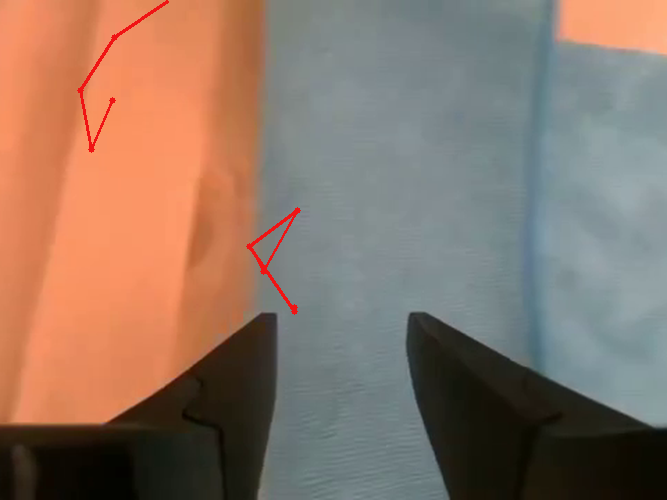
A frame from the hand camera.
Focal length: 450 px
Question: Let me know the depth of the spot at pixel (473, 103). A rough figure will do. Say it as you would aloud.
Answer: seventeen centimetres

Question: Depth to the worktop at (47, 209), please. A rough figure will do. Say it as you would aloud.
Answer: fourteen centimetres

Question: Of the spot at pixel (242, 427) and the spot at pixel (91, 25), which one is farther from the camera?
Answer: the spot at pixel (91, 25)

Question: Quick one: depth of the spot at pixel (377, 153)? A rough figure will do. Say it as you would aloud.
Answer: sixteen centimetres

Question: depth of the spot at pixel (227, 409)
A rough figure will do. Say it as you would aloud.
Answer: six centimetres

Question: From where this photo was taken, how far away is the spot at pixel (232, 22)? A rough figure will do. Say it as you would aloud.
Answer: sixteen centimetres

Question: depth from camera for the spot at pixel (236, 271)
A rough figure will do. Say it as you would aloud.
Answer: fifteen centimetres

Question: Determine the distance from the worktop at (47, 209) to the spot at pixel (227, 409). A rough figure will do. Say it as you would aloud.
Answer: eleven centimetres

